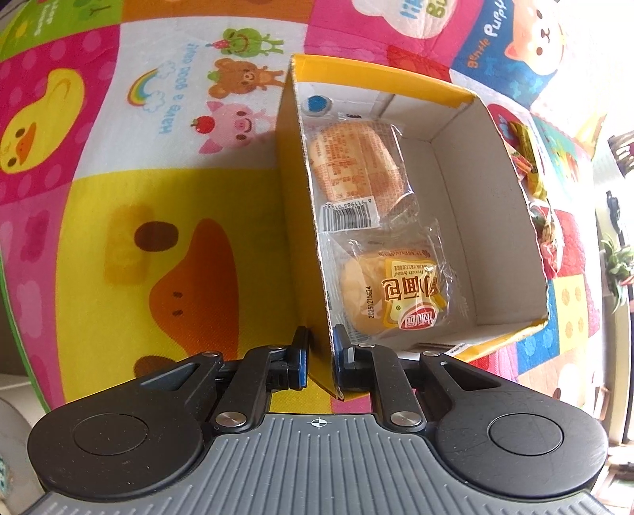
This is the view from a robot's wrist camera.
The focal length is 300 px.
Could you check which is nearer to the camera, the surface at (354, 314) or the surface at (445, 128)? the surface at (354, 314)
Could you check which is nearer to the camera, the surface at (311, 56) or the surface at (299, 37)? the surface at (311, 56)
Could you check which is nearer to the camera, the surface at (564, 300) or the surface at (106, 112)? the surface at (106, 112)
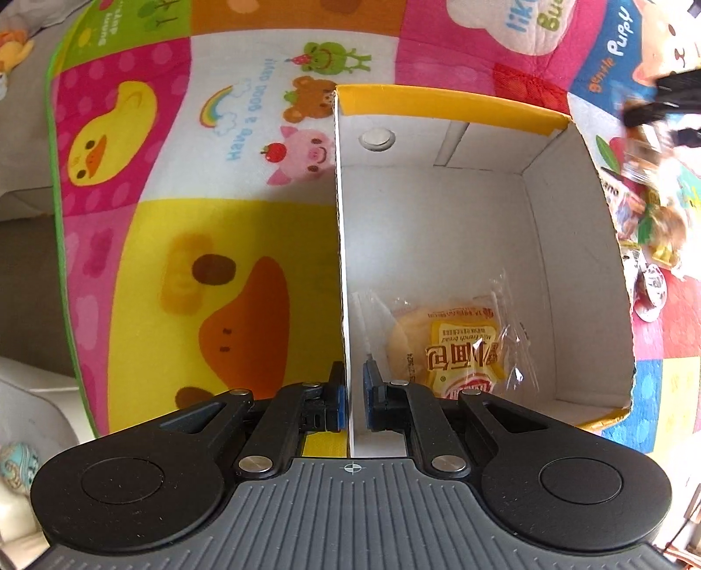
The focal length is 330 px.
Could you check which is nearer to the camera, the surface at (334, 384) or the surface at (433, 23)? the surface at (334, 384)
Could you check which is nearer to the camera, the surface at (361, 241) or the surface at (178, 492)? the surface at (178, 492)
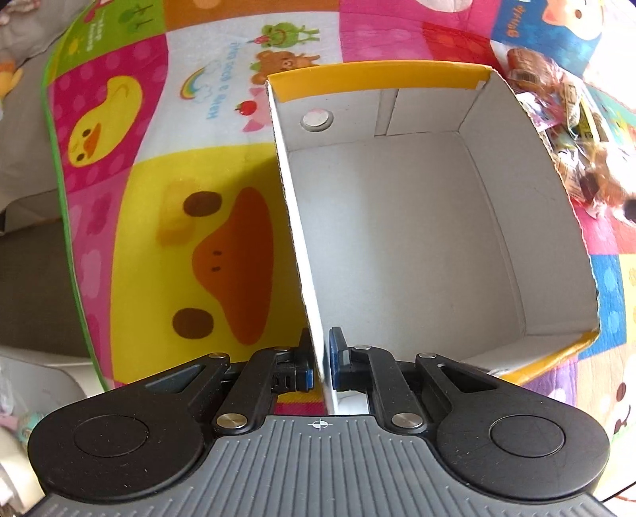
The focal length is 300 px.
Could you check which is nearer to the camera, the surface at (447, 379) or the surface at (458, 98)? the surface at (447, 379)
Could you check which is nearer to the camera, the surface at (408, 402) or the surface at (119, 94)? the surface at (408, 402)
